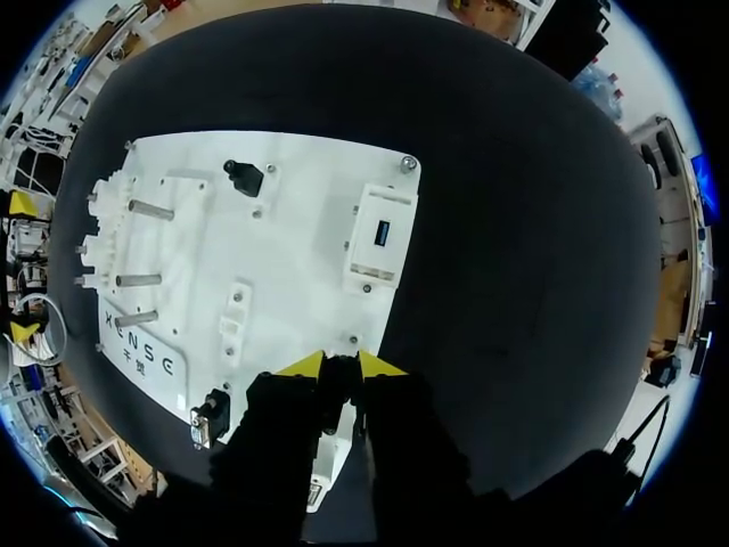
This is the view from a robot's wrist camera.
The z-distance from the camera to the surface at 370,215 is 4.7 inches.
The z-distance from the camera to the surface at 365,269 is 4.7 inches.
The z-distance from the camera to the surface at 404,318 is 5.8 inches.
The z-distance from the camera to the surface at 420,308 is 5.7 inches.
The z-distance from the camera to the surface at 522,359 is 5.6 inches.
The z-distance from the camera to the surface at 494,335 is 5.6 inches.
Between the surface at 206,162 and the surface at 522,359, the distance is 11.2 inches.
